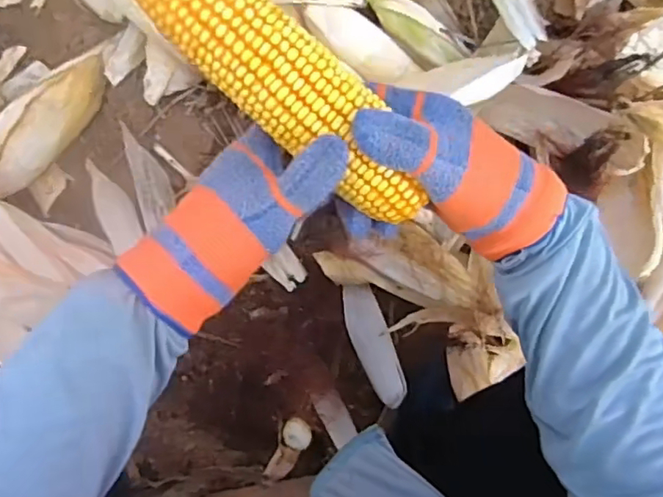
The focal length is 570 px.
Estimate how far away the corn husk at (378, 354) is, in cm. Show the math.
Edge pixels: (350, 284), (397, 407)
Physical span ≈ 18.1 cm
Span in the image = sqrt((397 - 350)^2 + (407 - 284)^2) = 132 px
Depth = focal length * physical span / span in the image = 570 * 18.1 / 132 = 78.2 cm
